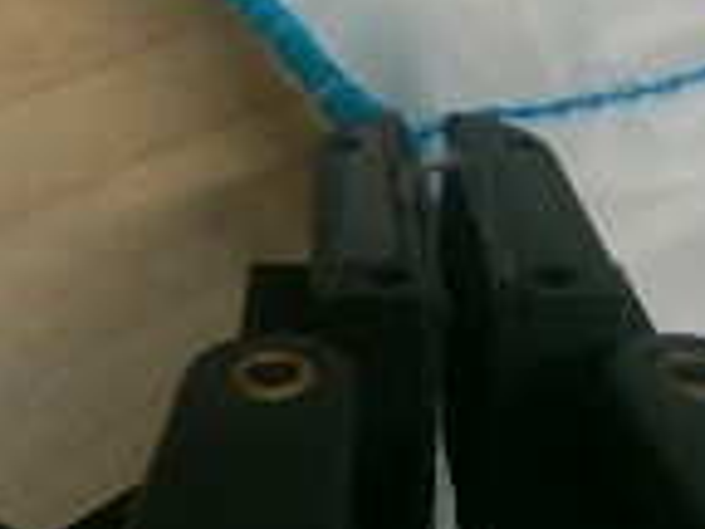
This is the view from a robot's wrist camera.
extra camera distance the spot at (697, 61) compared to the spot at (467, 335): 5.8 cm
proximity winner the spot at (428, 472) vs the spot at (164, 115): the spot at (428, 472)
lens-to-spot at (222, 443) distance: 6.6 cm
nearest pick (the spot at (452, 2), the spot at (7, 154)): the spot at (7, 154)
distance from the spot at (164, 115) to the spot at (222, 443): 6.5 cm
